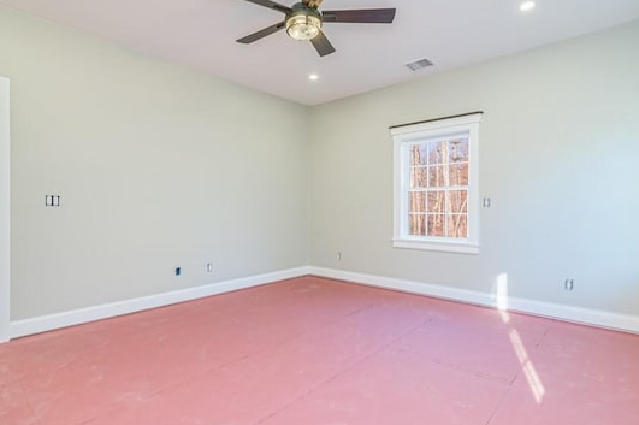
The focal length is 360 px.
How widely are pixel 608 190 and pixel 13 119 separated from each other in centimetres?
574

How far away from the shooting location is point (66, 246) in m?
3.51

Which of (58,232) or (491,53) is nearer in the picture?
(58,232)

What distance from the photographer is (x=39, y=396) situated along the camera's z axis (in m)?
2.20

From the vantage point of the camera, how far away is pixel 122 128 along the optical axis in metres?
3.89

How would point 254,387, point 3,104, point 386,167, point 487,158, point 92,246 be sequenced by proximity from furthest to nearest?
point 386,167 > point 487,158 > point 92,246 > point 3,104 > point 254,387

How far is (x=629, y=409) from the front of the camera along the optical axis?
7.29 ft

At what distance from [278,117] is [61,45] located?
9.87 feet

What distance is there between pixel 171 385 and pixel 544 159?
423 cm

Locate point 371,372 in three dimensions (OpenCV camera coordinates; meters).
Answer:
(0.37, 1.16, 2.64)

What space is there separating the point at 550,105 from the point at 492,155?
0.77 m

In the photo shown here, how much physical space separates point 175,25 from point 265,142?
232 cm

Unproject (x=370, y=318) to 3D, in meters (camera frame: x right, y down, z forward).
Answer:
(0.54, 1.14, 3.91)

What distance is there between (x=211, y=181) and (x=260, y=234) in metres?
1.16

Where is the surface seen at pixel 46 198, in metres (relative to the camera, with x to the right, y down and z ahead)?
(-2.66, -0.14, 3.37)

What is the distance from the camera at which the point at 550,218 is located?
401 cm

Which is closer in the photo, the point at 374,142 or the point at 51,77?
the point at 51,77

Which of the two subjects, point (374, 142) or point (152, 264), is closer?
point (152, 264)

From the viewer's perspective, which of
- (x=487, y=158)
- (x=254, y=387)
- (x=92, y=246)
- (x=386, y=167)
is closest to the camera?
(x=254, y=387)

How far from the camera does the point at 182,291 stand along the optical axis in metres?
4.45

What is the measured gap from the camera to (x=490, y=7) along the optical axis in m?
3.21

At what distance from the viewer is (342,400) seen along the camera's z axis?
2249mm

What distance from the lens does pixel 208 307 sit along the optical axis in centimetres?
422
